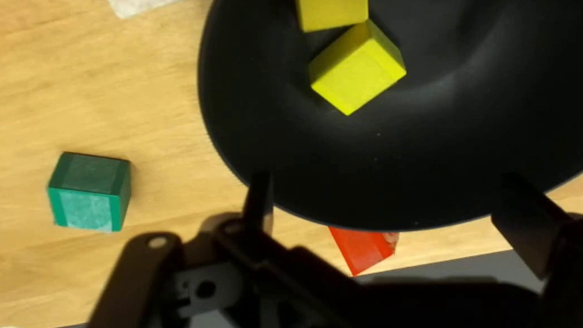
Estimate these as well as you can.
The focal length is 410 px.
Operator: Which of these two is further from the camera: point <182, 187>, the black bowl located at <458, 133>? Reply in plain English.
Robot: In this photo, of point <182, 187> and the black bowl located at <458, 133>, the more distant one is point <182, 187>.
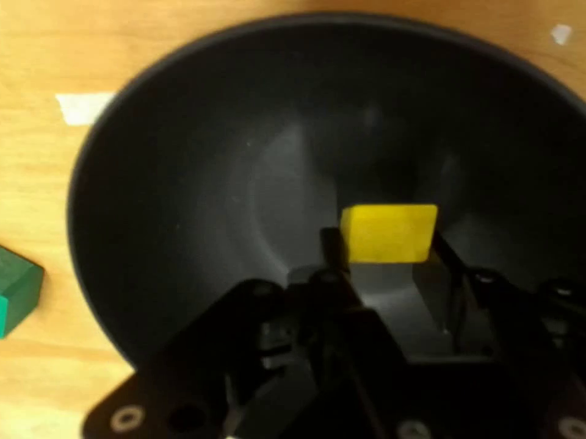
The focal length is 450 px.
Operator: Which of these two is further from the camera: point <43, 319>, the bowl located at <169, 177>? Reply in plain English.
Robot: In this photo, of point <43, 319> and the bowl located at <169, 177>, the more distant one is point <43, 319>.
